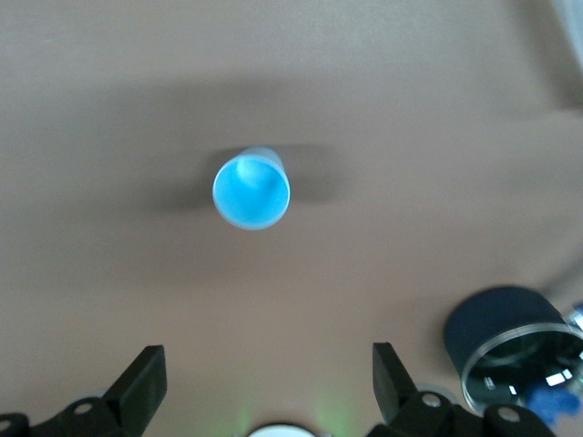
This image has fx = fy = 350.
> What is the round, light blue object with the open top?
A cup
> Tell me whether the cup near x=251, y=188 is left or right of the end effector.
left
> Tell me how much farther the gripper must advance to line up with the cup near x=251, y=188. [centimetres] No need to be exact.
27 centimetres
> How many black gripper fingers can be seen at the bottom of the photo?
Two
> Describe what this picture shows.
A view from above of a light blue cup on a plain beige-grey surface, with a dark round container holding something blue at the lower right and black gripper fingers along the bottom edge.
